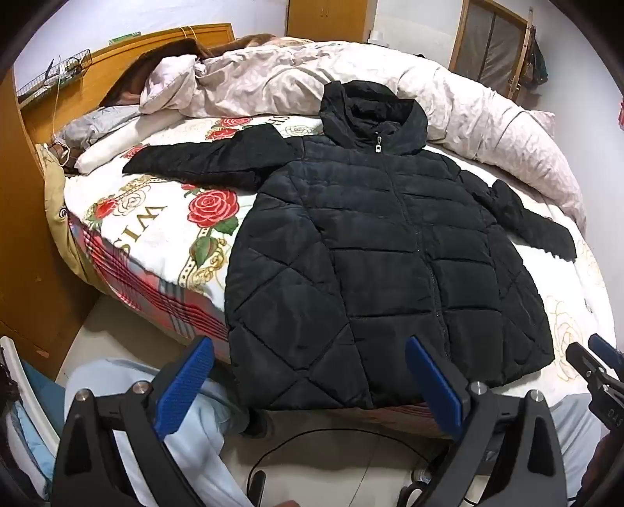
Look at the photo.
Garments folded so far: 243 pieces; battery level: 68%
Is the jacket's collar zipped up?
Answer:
Yes, the zipper is pulled up to the collar.
Please tell me the depth of the spot at <156, 289> as seen from the camera.
Answer:
about 31.2 centimeters
Which would the camera see as farther away: the spot at pixel <446, 279> or the spot at pixel <289, 170>?
Answer:
the spot at pixel <289, 170>
how far away is the spot at pixel <291, 258> from the camera in this shot
Answer:
about 27.9 centimeters
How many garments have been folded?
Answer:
243 pieces
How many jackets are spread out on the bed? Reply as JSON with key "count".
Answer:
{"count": 1}
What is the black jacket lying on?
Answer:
A bed with a floral sheet
